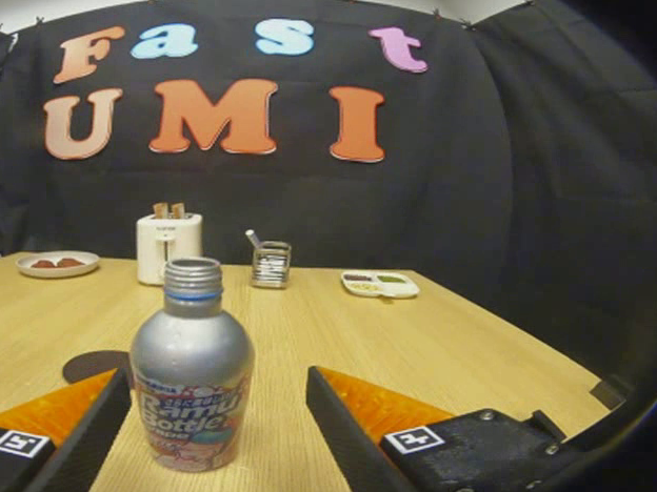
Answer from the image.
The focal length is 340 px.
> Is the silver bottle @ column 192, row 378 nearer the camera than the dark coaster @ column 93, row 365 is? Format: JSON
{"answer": true}
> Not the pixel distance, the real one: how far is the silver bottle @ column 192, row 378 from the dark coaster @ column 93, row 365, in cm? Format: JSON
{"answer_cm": 22.3}
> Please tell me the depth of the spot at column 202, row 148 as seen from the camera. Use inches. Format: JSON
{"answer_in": 32.5}
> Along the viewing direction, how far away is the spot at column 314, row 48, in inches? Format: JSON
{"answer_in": 32.3}
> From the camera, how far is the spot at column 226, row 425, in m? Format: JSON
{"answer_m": 0.160}
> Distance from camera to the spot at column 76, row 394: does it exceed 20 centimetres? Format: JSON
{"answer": false}
